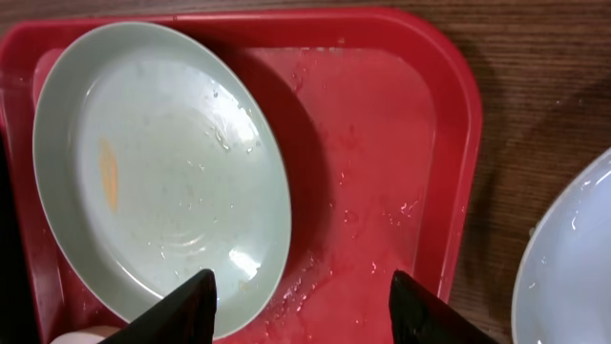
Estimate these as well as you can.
Prompt: For a straight-on approach to the tray @ 383,163, what lateral and vertical repositioning does the gripper need first in cm? No need to be exact. Say it as you would aloud.
Response: Right by four centimetres / up by one centimetre

Prompt: How far forward, along the gripper's axis, is the pale blue plate @ 573,258 from the tips of the jaws in cm? No need to be exact. Say it as you would aloud.
Response: Three centimetres

Prompt: If you want to line up with the pale blue plate @ 573,258, is it a left or a right move?
Response: Right

Prompt: How far ahead of the fingertips, in the direction they point, is the tray @ 383,163 in cm? No need to be exact. Say it as you would aloud.
Response: Six centimetres

